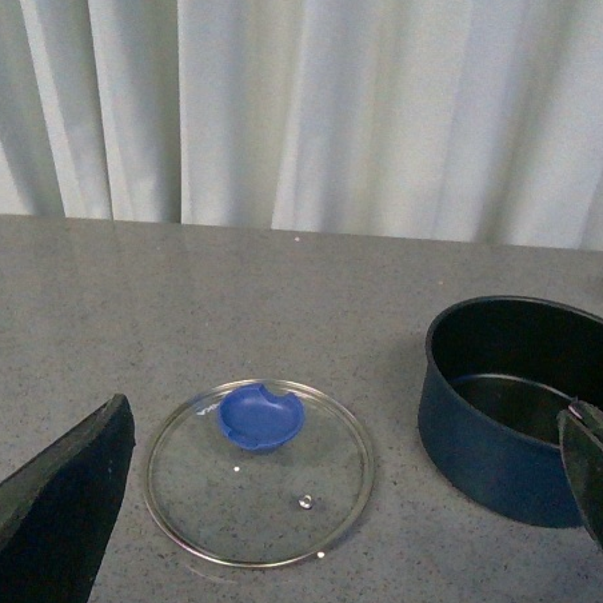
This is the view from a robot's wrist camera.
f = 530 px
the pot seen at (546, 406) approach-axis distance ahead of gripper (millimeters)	268
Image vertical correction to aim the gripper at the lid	down
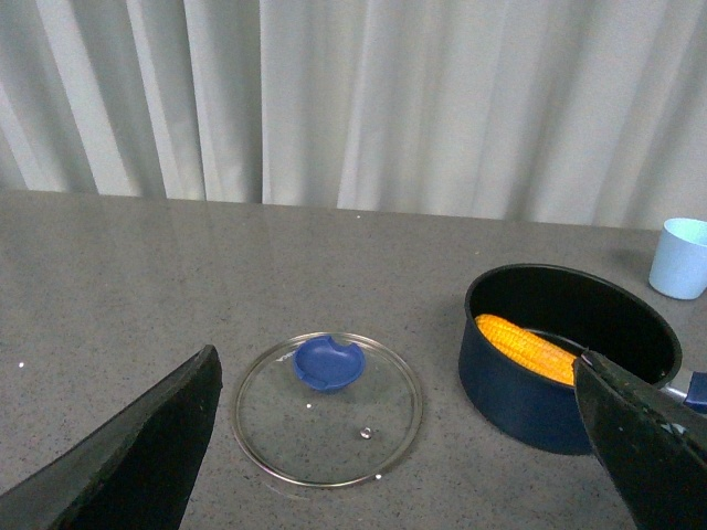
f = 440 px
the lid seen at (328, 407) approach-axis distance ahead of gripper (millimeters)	200
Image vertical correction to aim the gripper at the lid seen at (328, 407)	down
